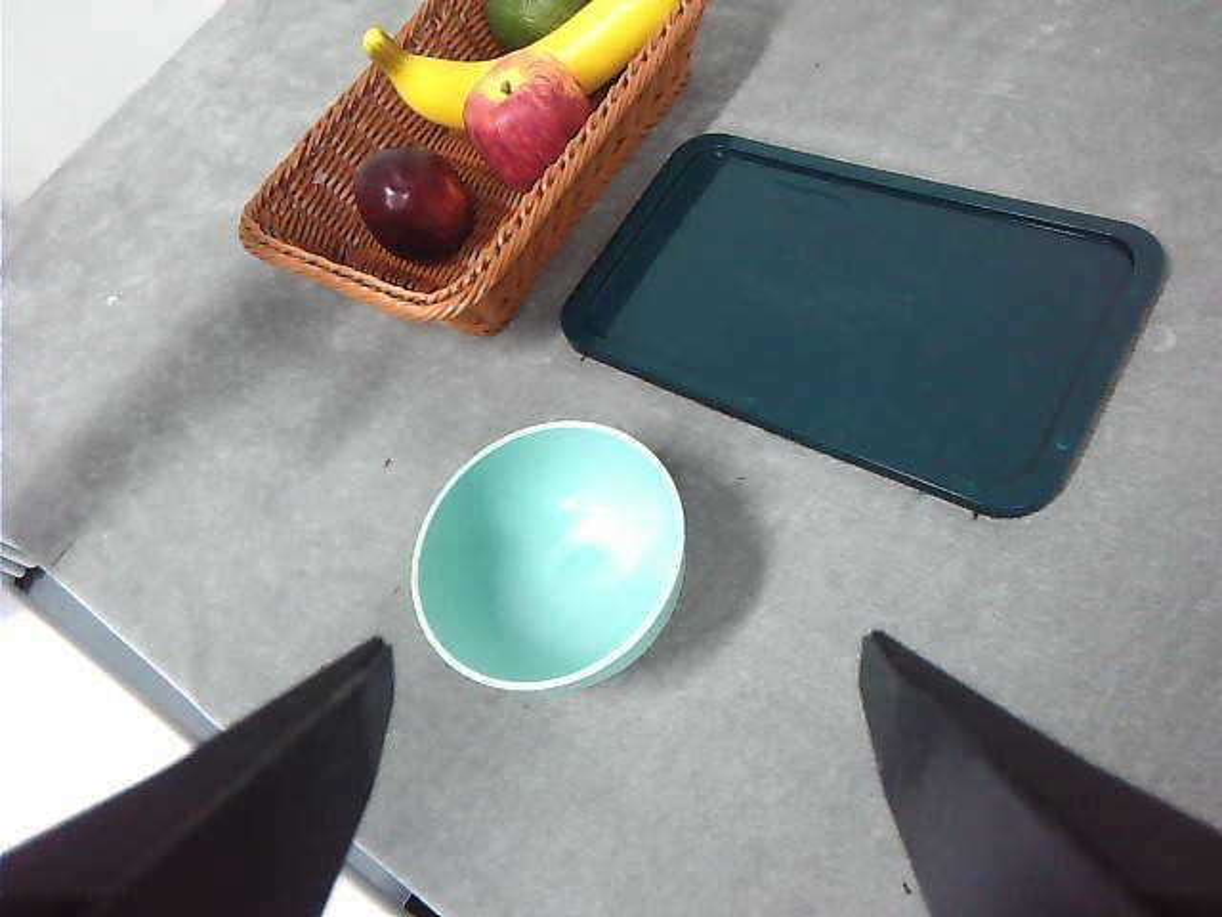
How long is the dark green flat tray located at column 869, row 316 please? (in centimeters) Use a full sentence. A ruler laid along the dark green flat tray located at column 869, row 316 would read about 27.0 centimeters.
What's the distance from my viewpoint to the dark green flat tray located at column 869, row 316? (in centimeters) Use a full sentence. The dark green flat tray located at column 869, row 316 appears at a camera distance of 42.8 centimeters.
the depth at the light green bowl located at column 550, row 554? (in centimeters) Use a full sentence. From the viewpoint of this photo, the light green bowl located at column 550, row 554 is 41.6 centimeters away.
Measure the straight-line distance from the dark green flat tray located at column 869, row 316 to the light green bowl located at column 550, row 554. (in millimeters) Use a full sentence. Taking depth into account, the dark green flat tray located at column 869, row 316 and the light green bowl located at column 550, row 554 are 197 millimeters apart.
